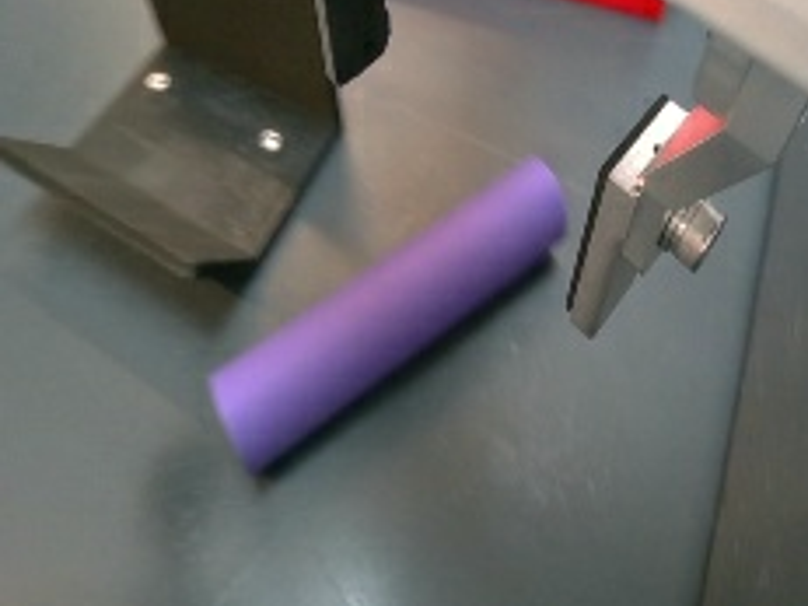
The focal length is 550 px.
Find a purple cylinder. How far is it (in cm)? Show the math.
Position in the image: (267, 397)
Edges: (225, 430), (564, 200)
Size in the image = √((564 - 225)² + (430 - 200)²) = 410 px
Actual size ≈ 14.9 cm
Depth = focal length · actual size / size in the image = 550 · 14.9 / 410 = 20.0 cm
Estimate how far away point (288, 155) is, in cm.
27.5
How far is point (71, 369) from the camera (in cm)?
23.2
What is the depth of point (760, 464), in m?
0.194
